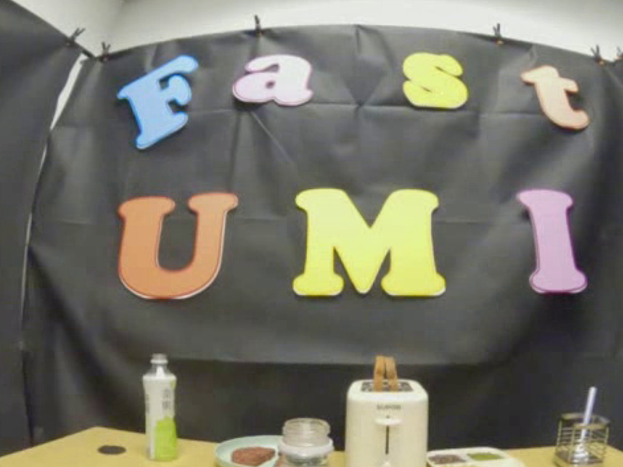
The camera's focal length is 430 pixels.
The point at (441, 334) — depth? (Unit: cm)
87.9 cm
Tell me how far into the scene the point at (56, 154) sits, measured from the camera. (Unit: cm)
106.6 cm
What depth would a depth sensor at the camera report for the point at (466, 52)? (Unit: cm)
123.1 cm
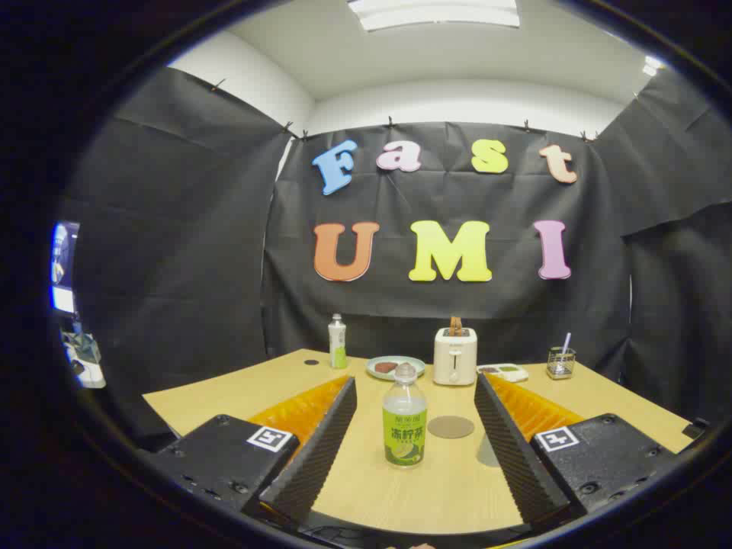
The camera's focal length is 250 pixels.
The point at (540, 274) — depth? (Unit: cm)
83.2 cm
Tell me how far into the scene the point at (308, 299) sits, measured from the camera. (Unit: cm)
111.1 cm
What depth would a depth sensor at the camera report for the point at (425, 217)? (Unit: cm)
103.9 cm
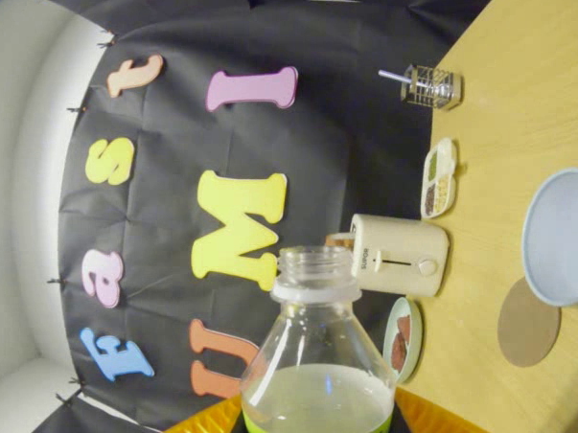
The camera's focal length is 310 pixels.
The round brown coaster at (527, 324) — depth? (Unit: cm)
23.3 cm
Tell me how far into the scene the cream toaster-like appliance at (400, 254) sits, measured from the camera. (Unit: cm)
48.3 cm
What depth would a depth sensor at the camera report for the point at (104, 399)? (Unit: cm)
96.9 cm
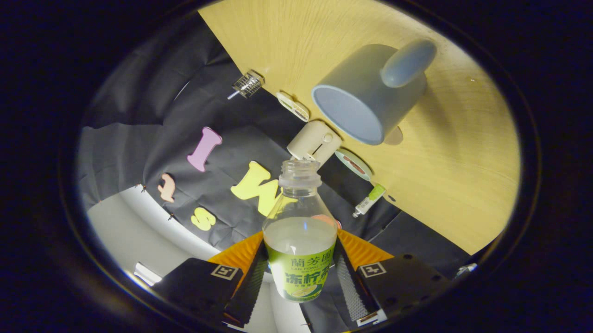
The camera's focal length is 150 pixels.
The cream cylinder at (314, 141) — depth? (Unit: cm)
46.5 cm
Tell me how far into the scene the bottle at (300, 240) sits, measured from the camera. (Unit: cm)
9.7 cm
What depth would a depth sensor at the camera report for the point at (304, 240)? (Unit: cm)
9.7 cm
